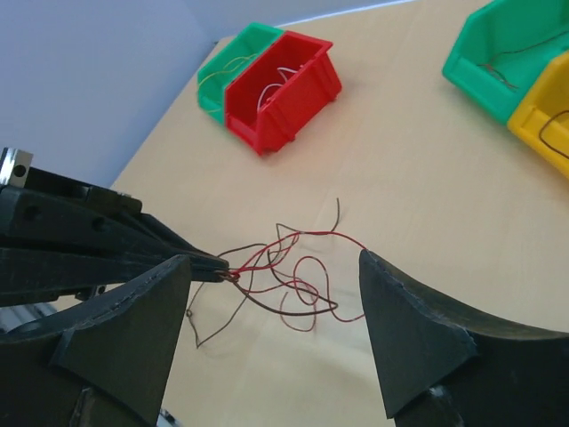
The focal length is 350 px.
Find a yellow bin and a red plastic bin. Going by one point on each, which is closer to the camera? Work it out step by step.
Yellow bin: pixel (538, 122), depth ≈ 31.3 cm
Red plastic bin: pixel (289, 104), depth ≈ 49.9 cm
Depths: 31.3 < 49.9
Closer: yellow bin
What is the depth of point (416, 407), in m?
0.085
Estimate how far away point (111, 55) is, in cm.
72.9
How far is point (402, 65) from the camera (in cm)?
50.3
